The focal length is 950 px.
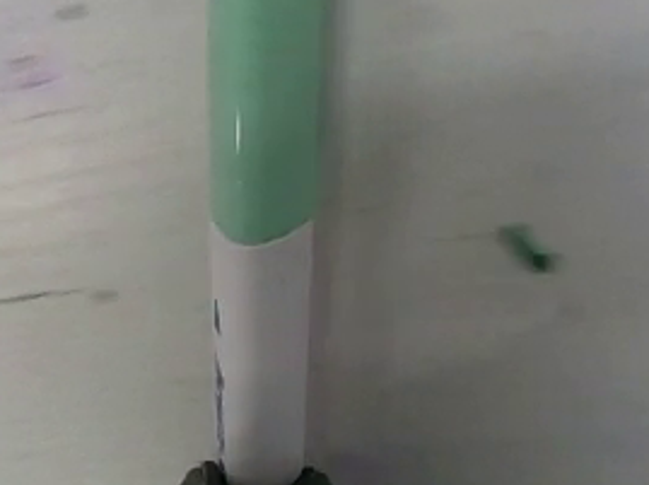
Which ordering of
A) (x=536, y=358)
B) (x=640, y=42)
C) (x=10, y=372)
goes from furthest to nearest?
(x=10, y=372) > (x=536, y=358) > (x=640, y=42)

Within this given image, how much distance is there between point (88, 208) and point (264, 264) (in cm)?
3.4

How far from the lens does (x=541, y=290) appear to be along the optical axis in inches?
4.93

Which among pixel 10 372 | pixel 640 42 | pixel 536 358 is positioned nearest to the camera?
pixel 640 42

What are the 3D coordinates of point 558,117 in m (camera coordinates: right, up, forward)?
(0.027, 0.014, 0.115)

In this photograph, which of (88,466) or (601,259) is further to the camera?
(88,466)

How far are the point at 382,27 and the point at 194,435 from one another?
0.237ft

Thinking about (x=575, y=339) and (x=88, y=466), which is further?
(x=88, y=466)

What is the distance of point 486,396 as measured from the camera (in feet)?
0.442

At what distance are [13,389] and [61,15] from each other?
6.4cm

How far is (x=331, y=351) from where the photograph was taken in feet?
0.449

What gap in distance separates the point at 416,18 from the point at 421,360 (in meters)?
0.047

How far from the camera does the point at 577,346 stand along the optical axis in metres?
0.128

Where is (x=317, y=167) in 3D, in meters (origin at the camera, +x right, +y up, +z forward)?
(-0.001, 0.009, 0.124)

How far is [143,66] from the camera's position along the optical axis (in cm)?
12.4

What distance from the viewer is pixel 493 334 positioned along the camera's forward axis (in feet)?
0.426

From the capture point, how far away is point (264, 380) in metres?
0.127

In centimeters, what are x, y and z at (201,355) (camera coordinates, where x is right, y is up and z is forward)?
(-1.9, -1.7, 14.3)

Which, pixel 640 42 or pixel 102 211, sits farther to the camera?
pixel 102 211

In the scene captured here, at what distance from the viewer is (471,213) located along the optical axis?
123 millimetres

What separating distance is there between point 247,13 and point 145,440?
80 mm

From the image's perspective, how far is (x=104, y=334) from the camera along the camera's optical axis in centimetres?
14.5

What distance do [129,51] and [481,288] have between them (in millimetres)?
55
